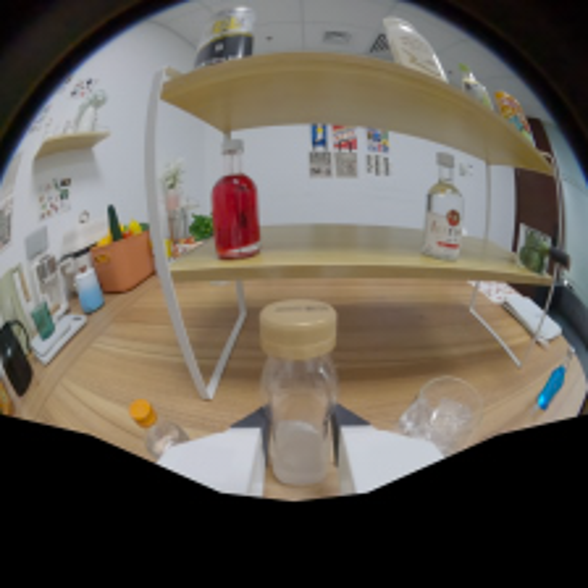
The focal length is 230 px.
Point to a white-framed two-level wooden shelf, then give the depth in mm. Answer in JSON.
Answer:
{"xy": [198, 316], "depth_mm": 412}

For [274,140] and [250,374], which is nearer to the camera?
[250,374]

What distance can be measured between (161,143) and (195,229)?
67.2cm

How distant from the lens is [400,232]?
0.286 metres

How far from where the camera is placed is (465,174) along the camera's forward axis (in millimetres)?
1549

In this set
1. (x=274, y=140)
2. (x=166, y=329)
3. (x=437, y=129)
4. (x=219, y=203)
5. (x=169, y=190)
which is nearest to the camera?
(x=219, y=203)

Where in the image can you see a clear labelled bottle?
(444, 211)

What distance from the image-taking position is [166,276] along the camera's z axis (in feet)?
0.539

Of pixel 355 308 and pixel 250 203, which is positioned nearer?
pixel 250 203

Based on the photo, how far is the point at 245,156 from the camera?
1676mm

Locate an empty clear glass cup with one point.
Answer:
[442, 408]

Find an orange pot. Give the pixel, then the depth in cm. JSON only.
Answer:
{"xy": [122, 261], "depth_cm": 48.7}

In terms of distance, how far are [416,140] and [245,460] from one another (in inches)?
92.15

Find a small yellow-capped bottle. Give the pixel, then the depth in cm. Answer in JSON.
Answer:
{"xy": [143, 416], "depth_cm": 10.5}

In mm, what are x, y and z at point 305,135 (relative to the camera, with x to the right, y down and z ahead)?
(98, -1346, 1576)

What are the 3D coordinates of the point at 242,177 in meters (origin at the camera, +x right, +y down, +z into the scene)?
(-0.040, -0.092, 0.158)

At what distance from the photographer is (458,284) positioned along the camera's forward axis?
1.678 ft

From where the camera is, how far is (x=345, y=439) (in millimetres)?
80

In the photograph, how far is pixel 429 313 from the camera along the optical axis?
1.279 ft

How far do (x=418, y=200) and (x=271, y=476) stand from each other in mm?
2228

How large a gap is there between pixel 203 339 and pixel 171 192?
47.71 inches

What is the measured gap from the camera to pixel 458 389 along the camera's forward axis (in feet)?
0.471
